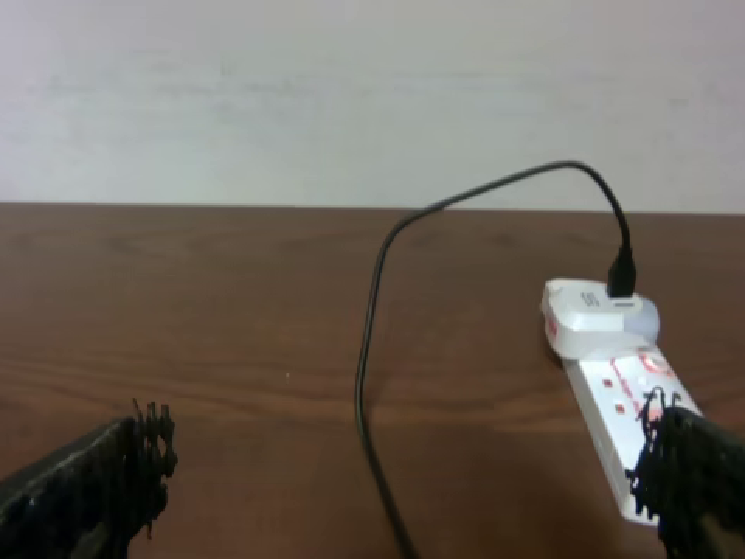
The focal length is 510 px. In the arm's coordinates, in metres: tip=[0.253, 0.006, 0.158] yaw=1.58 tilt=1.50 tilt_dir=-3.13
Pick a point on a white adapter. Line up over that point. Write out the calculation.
White adapter: pixel (599, 311)
Going straight down, the gripper lands: below the picture
Offset right in the picture ≈ 0.133 m
Offset up in the picture ≈ 0.211 m
Picture right, in the arm's axes = (cos(yaw), sin(yaw)) = (cos(1.58), sin(1.58)) = (-0.009, 1.000)
Picture up, in the arm's axes = (-sin(yaw), cos(yaw)) = (-1.000, -0.009)
Move = offset right × picture right + offset up × picture up = 0.133 × (-0.009, 1.000) + 0.211 × (-1.000, -0.009) = (-0.212, 0.131) m
Goal = tip + move = (0.253, 0.006) + (-0.212, 0.131) = (0.041, 0.137) m
Length of the move = √((-0.212)² + 0.131²) = 0.249 m
Lined up before the move (within 0.02 m)? 0.249 ≥ 0.02, so no
